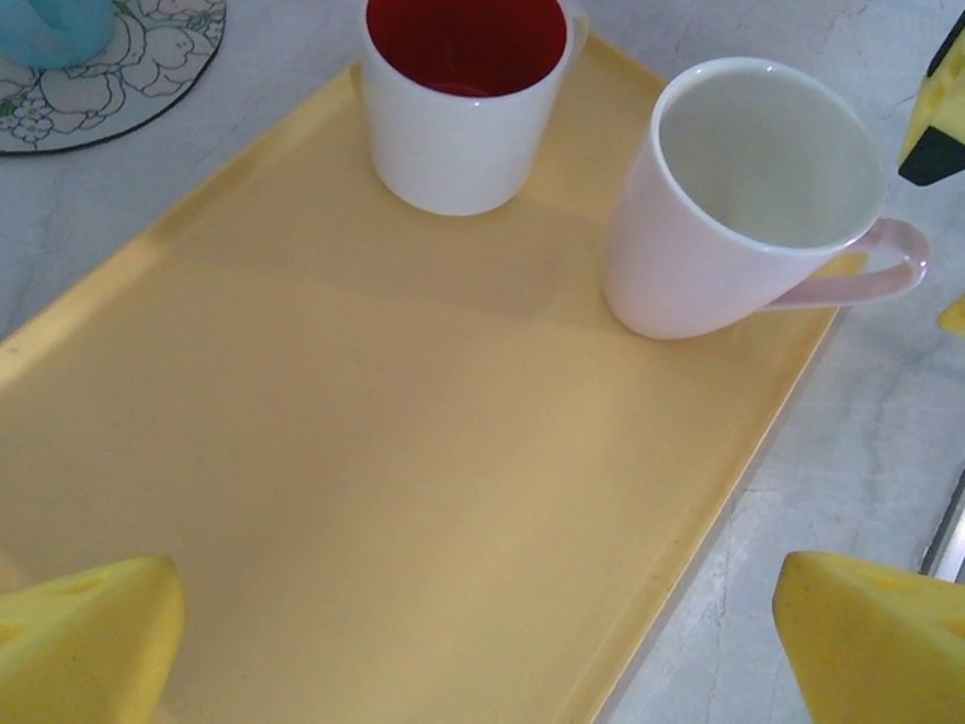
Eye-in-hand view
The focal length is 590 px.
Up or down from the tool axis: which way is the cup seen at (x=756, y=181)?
up

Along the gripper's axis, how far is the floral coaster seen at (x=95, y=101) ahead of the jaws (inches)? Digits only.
10.0

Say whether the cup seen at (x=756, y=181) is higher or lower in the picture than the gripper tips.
Higher

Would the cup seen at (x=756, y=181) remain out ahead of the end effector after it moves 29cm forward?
No

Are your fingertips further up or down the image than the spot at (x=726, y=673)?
Up

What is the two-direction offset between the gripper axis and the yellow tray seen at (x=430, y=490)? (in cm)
left: 1.8, then down: 8.3

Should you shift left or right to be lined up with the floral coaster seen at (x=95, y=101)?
left

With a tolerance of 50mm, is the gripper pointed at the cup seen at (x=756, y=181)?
No

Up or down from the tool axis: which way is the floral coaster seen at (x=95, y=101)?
up

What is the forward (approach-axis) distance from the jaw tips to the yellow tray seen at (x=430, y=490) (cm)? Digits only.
13.0

